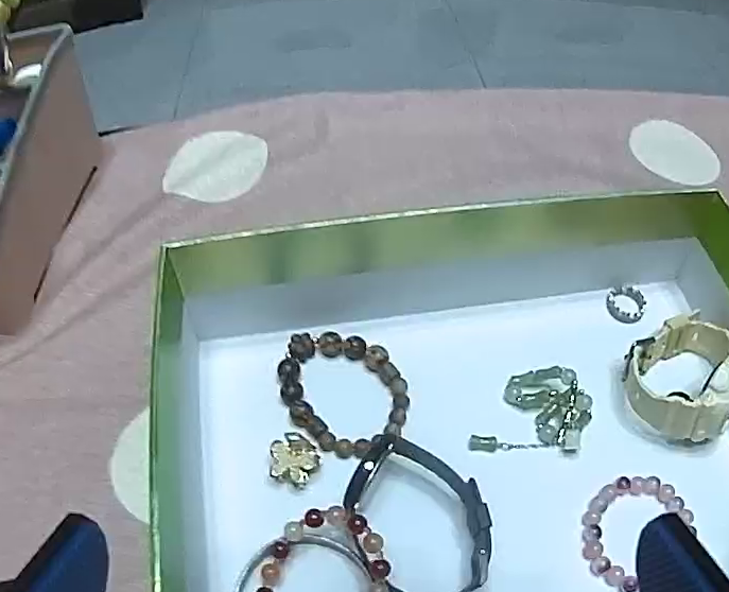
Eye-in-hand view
closer one (point [411, 571], point [496, 300]) = point [411, 571]
lens-to-point [395, 389] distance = 12 in
range offset point [351, 135] behind point [64, 566] = 13 in
which farther point [236, 219] vs point [25, 507] = point [236, 219]
measured distance point [395, 389] to point [496, 300] = 3 in
